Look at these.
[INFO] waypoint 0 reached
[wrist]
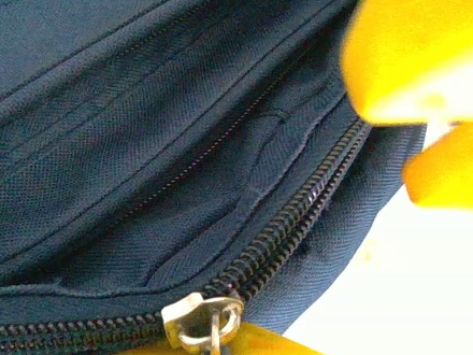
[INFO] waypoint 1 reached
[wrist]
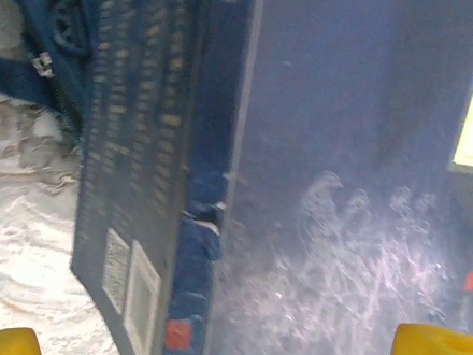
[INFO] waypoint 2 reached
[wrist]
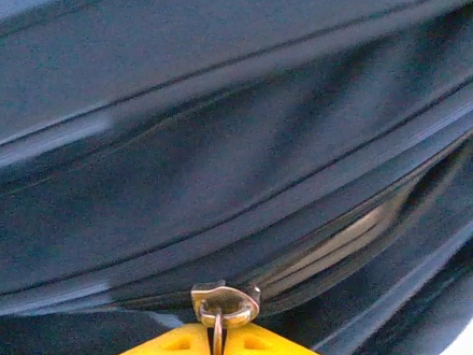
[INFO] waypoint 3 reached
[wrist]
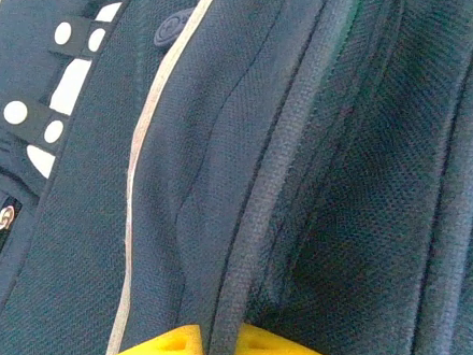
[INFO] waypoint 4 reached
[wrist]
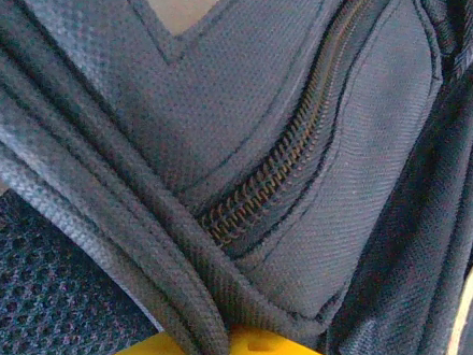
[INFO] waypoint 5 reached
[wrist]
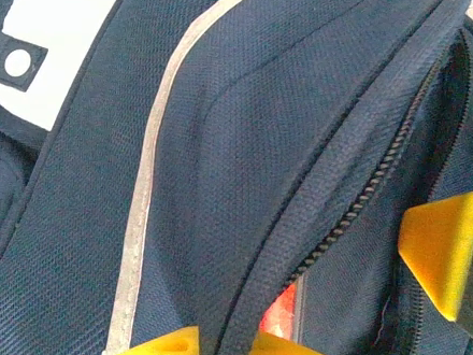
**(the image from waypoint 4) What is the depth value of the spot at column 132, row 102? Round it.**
I'd say 8 centimetres.

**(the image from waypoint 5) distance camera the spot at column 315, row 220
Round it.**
7 centimetres or so.

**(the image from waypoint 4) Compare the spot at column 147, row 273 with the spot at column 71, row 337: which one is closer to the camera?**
Pretty sure it's the spot at column 147, row 273.

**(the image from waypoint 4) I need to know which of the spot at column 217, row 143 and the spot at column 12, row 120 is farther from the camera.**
The spot at column 217, row 143, by depth.

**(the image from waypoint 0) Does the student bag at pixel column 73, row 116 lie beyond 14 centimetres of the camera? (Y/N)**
N

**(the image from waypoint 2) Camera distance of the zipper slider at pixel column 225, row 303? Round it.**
Close to 8 centimetres.

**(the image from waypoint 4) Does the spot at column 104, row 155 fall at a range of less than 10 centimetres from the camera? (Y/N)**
Y

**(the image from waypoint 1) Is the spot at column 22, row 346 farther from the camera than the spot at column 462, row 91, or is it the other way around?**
The spot at column 462, row 91 is the farther one.

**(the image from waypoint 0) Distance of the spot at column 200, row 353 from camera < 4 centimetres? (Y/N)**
N

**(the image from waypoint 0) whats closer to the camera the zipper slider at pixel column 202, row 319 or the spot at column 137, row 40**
It looks like the zipper slider at pixel column 202, row 319 is nearer.

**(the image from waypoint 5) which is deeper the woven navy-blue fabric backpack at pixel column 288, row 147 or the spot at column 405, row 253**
The spot at column 405, row 253, by depth.

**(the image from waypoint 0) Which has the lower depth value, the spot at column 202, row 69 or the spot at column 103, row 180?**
The spot at column 103, row 180.

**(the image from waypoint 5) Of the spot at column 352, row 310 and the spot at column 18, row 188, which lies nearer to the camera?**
The spot at column 352, row 310, it seems.

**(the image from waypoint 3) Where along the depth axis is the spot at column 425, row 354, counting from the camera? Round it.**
Estimated at 8 centimetres.

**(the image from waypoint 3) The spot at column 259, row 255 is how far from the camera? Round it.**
The spot at column 259, row 255 sits about 7 centimetres away.

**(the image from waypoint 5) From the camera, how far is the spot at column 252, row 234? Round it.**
Roughly 7 centimetres.

